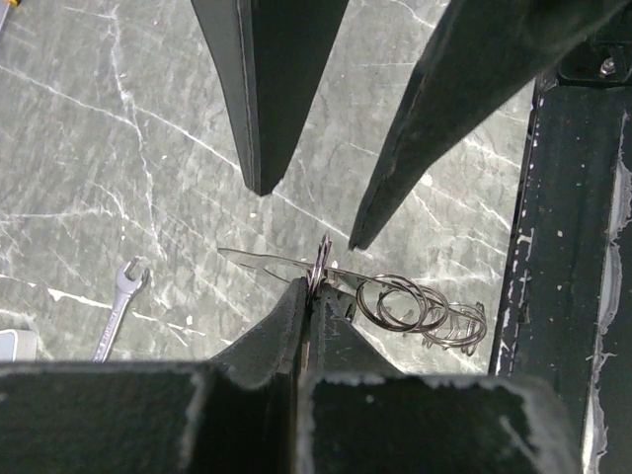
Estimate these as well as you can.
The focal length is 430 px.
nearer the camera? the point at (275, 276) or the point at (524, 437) The point at (524, 437)
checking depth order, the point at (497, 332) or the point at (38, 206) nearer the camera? The point at (497, 332)
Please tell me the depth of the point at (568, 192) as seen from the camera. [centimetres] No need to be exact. 32 centimetres
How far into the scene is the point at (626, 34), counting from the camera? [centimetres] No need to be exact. 33 centimetres
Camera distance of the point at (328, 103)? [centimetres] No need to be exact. 41 centimetres
